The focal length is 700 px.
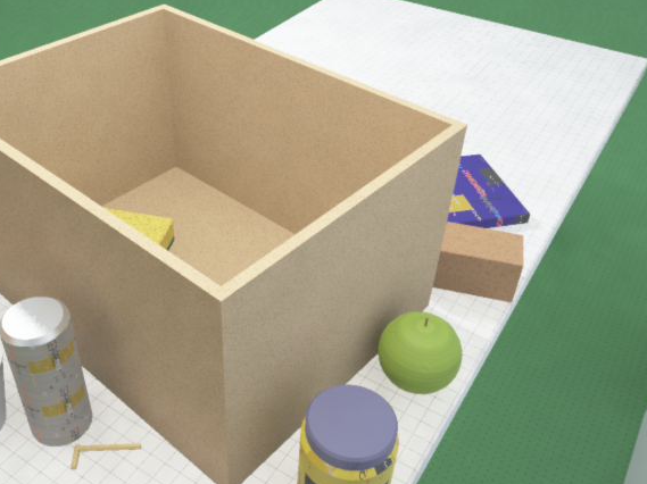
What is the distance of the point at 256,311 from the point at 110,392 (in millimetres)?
244

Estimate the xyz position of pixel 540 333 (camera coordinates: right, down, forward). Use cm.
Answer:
(57.2, 24.1, 190.5)

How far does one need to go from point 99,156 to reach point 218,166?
145 mm

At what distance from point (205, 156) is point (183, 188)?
5.2 cm

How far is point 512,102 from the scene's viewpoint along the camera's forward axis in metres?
1.125

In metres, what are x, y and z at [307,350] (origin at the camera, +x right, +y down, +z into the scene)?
(-0.013, 0.087, 0.565)

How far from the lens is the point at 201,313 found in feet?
1.488

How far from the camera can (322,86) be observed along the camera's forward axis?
2.270 ft

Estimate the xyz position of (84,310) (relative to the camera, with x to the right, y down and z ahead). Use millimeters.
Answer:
(-204, 59, 588)

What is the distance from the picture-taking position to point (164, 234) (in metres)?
0.769

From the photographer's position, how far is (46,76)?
0.706 metres

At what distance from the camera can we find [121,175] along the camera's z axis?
854 mm

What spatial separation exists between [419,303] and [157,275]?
1.107ft

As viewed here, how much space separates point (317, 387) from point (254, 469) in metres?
0.087

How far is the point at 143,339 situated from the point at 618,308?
1.749 m

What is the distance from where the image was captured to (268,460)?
0.598 meters

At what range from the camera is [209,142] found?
85.4 centimetres

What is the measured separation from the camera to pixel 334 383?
64.4 cm
